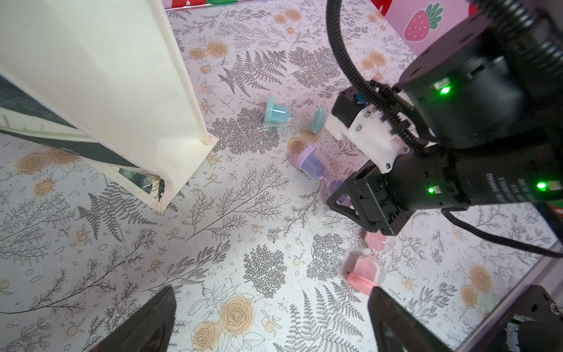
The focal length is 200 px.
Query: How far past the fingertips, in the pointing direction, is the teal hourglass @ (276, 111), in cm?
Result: 26.6
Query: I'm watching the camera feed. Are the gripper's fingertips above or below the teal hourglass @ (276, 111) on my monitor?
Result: below
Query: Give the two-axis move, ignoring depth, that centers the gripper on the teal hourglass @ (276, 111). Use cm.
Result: 0.2 to the right; 4.0 up
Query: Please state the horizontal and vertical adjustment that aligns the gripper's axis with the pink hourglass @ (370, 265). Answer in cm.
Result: 12.8 to the right; 12.4 down
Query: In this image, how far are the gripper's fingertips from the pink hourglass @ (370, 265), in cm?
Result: 21.8
